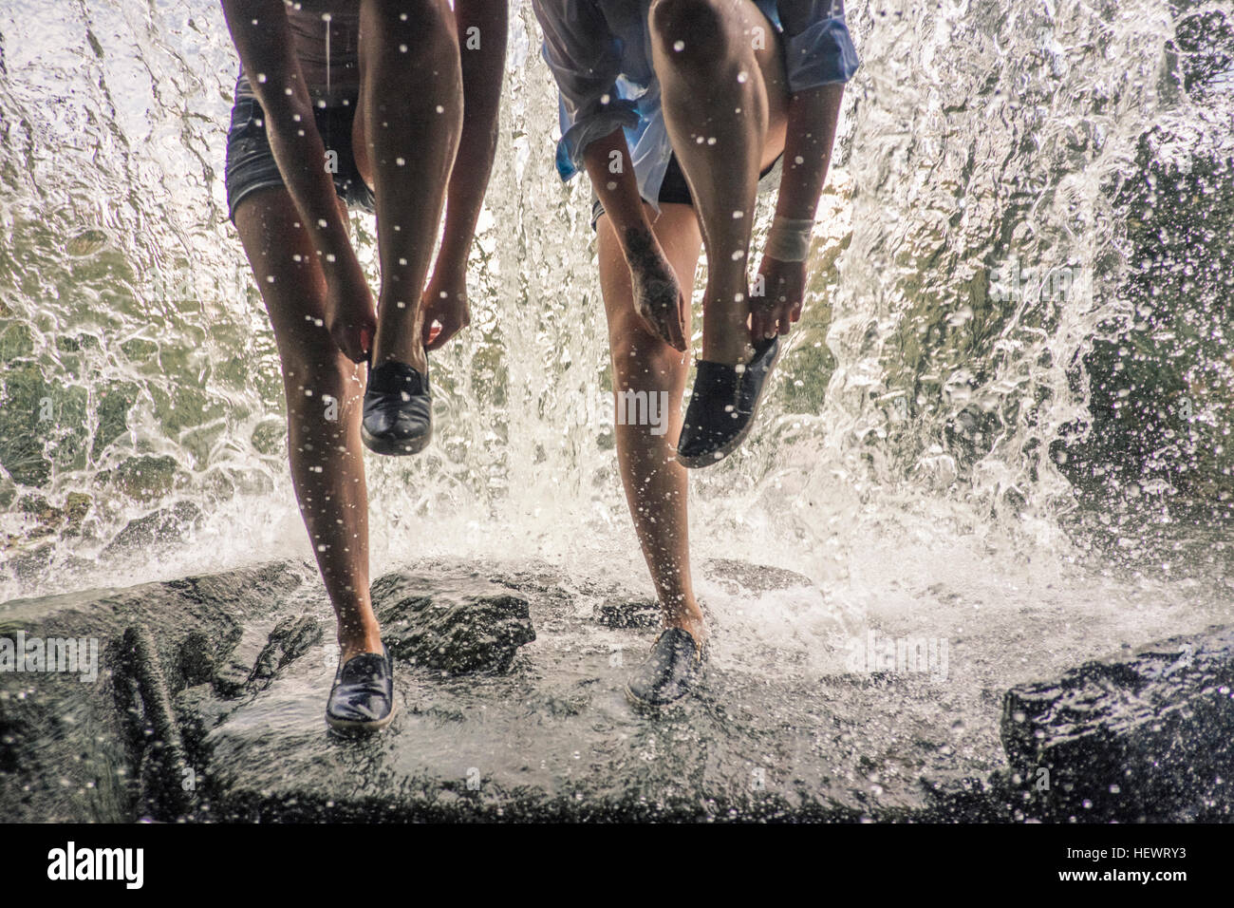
grip width for the black slip-on shoe at [724, 406]: 95 mm
depth to the black slip-on shoe at [724, 406]: 1071 mm
